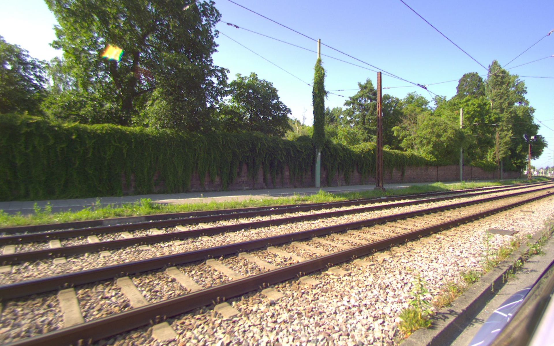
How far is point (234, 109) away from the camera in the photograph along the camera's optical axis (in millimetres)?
22572

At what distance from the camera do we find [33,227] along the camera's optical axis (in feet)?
20.6

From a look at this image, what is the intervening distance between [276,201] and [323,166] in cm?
1094

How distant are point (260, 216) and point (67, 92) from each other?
13588 millimetres

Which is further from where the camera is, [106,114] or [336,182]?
[336,182]

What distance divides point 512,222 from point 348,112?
1939 inches

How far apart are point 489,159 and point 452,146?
866 inches

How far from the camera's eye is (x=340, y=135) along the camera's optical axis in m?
31.9

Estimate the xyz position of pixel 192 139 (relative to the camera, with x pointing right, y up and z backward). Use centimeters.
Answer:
(-405, 145, -1441)

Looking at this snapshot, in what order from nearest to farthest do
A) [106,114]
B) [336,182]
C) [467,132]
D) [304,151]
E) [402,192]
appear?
[106,114] < [402,192] < [304,151] < [336,182] < [467,132]

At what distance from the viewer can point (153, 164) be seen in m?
13.3

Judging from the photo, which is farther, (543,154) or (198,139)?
(543,154)

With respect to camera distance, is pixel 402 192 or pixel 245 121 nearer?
pixel 402 192

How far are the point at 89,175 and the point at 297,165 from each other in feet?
39.6

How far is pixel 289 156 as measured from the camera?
746 inches

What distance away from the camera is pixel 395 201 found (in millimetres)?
14119

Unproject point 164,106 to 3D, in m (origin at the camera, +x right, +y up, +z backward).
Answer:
(-5.27, 2.95, -13.89)

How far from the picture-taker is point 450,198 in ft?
51.8

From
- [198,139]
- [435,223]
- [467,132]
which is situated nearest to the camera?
[435,223]

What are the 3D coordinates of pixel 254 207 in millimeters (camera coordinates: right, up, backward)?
(-674, -1289, -10156)

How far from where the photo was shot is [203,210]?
9109 millimetres

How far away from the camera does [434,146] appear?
3539 cm

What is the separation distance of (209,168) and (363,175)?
48.9 ft
